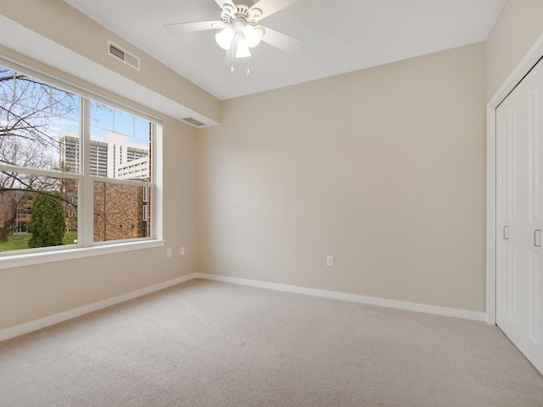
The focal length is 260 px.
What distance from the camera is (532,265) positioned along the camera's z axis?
1967mm

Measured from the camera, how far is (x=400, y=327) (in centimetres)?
258

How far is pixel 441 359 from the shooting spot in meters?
2.04

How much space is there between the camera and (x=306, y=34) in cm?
261

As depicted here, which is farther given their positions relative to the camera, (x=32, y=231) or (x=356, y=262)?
(x=356, y=262)

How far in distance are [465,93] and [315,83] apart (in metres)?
1.67

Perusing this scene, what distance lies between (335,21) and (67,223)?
11.0 ft

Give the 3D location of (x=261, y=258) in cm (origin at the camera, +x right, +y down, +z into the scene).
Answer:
(-16, 81, 385)

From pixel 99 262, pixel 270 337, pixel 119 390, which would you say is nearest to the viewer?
pixel 119 390

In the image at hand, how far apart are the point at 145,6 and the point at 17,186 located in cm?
200

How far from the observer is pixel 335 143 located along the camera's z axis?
3436mm

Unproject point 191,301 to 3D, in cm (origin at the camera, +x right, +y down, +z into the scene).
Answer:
(-99, 120, 317)

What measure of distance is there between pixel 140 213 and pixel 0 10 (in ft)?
7.82

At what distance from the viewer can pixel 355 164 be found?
3324mm

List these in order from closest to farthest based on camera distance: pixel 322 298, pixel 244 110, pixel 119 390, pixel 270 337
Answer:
pixel 119 390, pixel 270 337, pixel 322 298, pixel 244 110

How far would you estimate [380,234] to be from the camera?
3174mm

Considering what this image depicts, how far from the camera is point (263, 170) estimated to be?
3.87m

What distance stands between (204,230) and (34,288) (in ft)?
7.49

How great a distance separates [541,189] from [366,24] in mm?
1923

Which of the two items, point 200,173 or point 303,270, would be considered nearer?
point 303,270

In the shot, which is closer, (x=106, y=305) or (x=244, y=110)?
(x=106, y=305)

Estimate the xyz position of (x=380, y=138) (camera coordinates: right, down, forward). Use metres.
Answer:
(1.29, -0.77, 3.20)

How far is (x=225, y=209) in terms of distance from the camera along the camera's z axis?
4147mm
